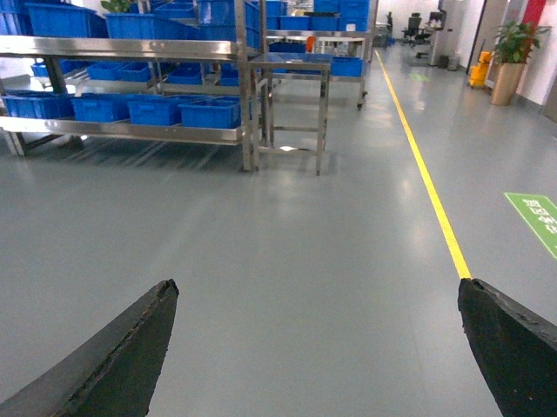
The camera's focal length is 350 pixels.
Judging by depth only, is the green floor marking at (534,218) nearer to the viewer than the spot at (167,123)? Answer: yes
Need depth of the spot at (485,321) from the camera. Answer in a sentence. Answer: Measured from the camera, the spot at (485,321) is 9 cm away.
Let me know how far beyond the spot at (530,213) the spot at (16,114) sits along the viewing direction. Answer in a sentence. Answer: Along the optical axis, the spot at (16,114) is offset behind the spot at (530,213) by 38 cm.
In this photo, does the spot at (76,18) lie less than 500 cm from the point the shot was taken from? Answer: yes
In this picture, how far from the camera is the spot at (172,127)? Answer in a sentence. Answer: The camera is separated from the spot at (172,127) by 239 cm.
